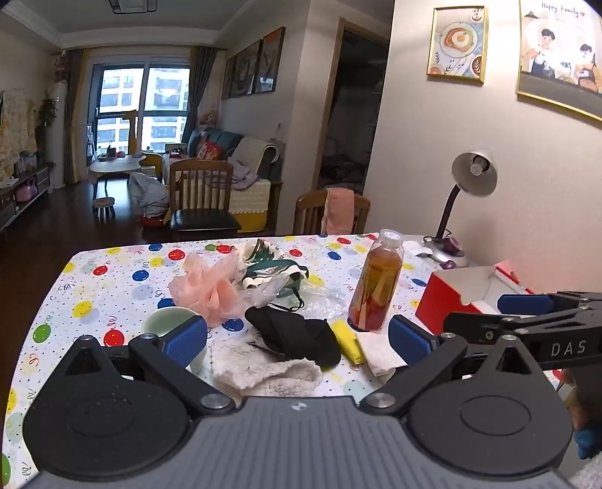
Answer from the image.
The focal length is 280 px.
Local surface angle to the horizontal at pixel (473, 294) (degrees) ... 86
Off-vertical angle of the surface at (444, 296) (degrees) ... 2
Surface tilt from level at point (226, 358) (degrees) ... 12
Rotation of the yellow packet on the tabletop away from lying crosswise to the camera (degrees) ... 66
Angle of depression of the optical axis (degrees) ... 24
